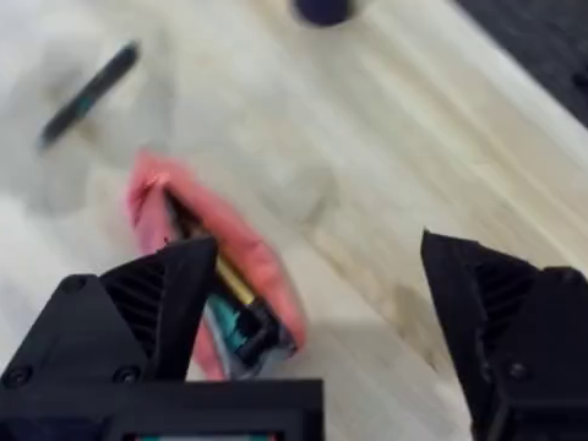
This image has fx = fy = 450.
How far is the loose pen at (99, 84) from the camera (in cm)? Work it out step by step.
Physical size ≈ 14.4 cm
Edges: (40, 144), (138, 46)
Size in pixels = sqrt((138 - 40)^2 + (144 - 46)^2) = 139 px
Distance from the camera = focal length * physical size / size in pixels = 450 * 14.4 / 139 = 46.6 cm
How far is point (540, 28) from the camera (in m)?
1.537
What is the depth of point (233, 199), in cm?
46.2
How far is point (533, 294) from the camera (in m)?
0.131
